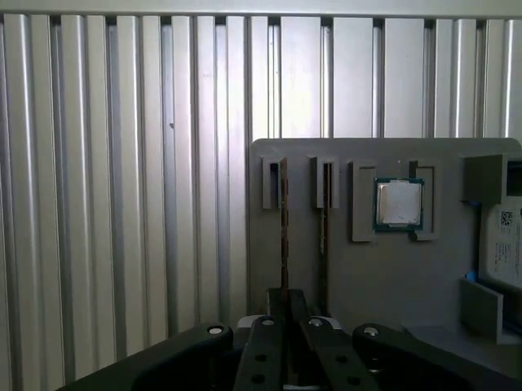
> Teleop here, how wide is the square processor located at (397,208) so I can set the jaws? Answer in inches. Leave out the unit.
1.3
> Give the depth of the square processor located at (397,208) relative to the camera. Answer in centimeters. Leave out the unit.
22.6
